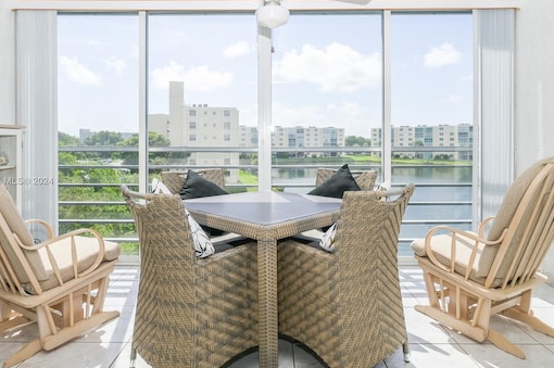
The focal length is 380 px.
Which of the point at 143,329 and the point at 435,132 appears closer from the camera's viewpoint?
the point at 143,329

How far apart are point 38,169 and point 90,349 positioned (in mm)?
2185

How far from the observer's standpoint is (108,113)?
4.93 m

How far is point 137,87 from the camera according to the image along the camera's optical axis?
3717 mm

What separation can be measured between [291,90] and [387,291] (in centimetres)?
306

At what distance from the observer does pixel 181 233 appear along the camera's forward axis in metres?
1.54

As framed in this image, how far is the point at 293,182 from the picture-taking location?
4.30 metres

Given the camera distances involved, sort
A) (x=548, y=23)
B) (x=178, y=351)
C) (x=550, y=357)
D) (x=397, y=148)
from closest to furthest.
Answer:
(x=178, y=351), (x=550, y=357), (x=548, y=23), (x=397, y=148)

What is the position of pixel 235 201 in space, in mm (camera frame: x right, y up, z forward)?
(-282, -116, 2558)

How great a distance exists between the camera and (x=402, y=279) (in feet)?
11.3

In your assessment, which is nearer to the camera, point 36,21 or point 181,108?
point 36,21

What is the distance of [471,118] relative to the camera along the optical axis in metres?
3.80

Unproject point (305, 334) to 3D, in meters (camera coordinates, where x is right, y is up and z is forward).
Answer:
(0.14, -0.73, 1.86)

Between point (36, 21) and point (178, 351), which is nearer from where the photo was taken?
point (178, 351)

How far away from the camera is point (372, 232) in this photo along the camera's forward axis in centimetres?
169

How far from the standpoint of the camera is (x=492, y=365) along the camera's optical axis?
6.71 feet

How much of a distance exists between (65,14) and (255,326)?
3.56 meters

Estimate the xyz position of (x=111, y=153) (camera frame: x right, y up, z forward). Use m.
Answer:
(-2.11, 0.39, 4.80)

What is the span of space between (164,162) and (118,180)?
90 cm

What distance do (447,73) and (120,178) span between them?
459 cm

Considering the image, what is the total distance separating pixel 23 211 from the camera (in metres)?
3.60

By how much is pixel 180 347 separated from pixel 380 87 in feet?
10.2

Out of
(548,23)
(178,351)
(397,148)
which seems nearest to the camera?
(178,351)
